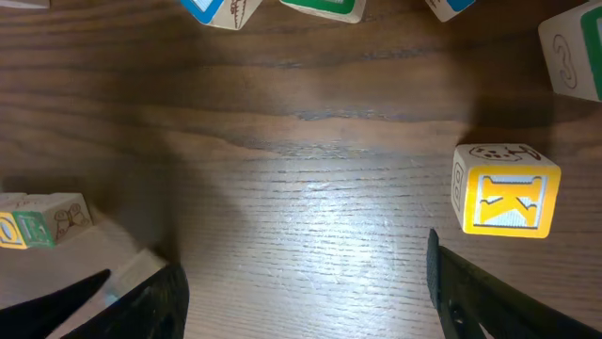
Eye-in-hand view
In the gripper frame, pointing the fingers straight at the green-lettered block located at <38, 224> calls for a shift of 17.7 centimetres to the left and 4.9 centimetres down.
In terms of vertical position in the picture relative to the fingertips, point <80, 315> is further down.
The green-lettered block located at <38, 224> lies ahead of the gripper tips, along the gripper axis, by 9.8 centimetres.
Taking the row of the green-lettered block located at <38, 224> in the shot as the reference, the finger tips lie below it.
